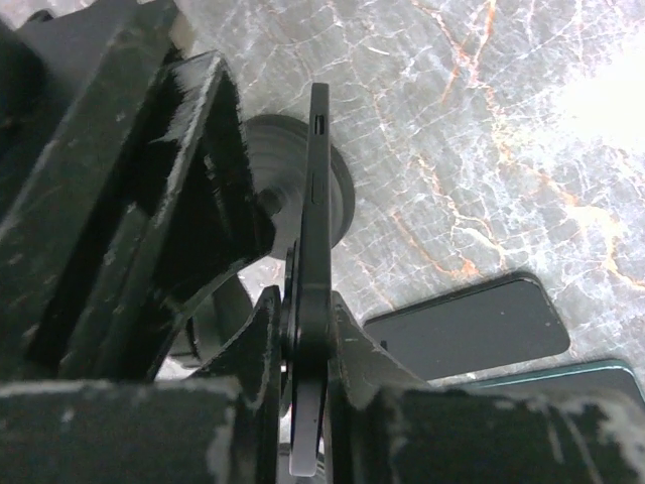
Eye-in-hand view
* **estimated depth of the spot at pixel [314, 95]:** 16.9 centimetres
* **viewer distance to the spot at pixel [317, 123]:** 15.3 centimetres
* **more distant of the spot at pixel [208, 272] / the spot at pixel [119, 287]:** the spot at pixel [208, 272]
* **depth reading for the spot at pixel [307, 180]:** 12.6 centimetres
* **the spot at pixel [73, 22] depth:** 8.2 centimetres
